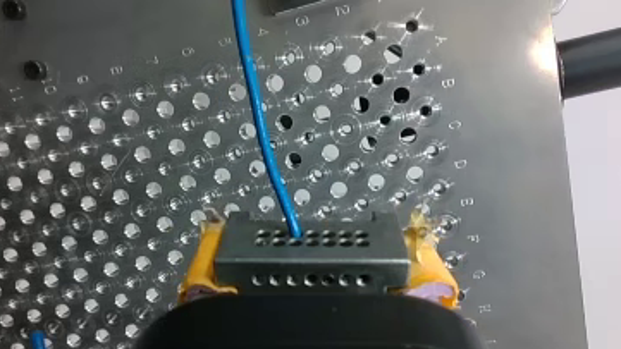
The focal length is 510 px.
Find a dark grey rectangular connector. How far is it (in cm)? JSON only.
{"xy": [348, 257], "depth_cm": 11.3}
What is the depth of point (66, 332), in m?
0.318
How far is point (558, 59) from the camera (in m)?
0.265
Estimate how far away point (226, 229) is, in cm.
12.5
